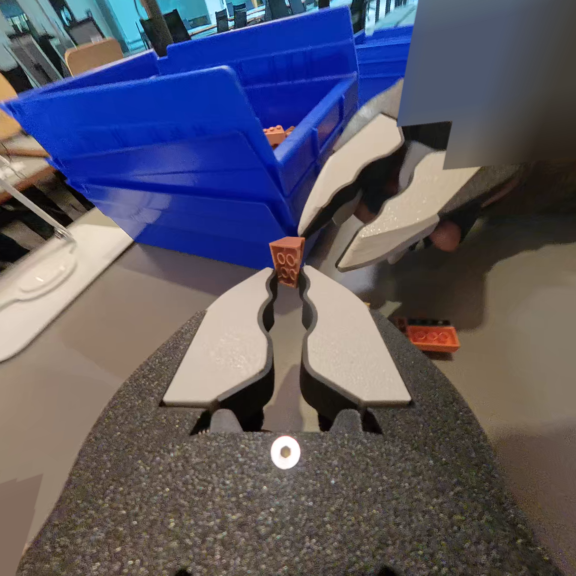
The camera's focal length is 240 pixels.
| the small brown brick at (287, 265) distance from viewpoint | 0.13 m |
| distance from camera to the orange brick at (433, 338) | 0.18 m |
| range to point (361, 340) | 0.08 m |
| point (286, 280) depth (from camera) | 0.14 m |
| further back: point (425, 166) or point (19, 383) | point (19, 383) |
| point (530, 508) distance from viewpoint | 0.13 m |
| point (328, 73) camera depth | 0.27 m |
| point (338, 289) camera distance | 0.11 m |
